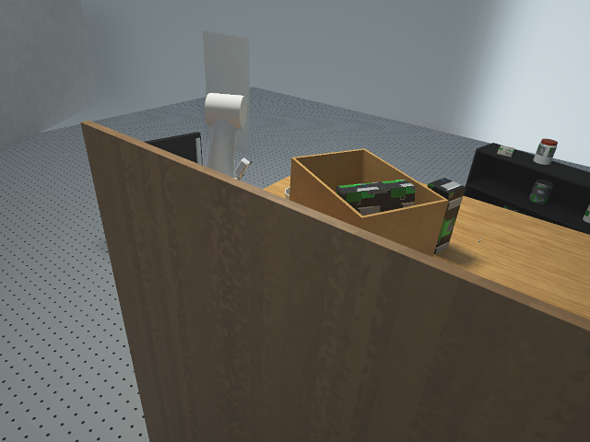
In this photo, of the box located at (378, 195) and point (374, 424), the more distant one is the box located at (378, 195).
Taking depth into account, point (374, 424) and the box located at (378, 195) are 55 cm apart.
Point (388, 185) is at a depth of 107 cm.
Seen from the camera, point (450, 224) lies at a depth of 118 cm.
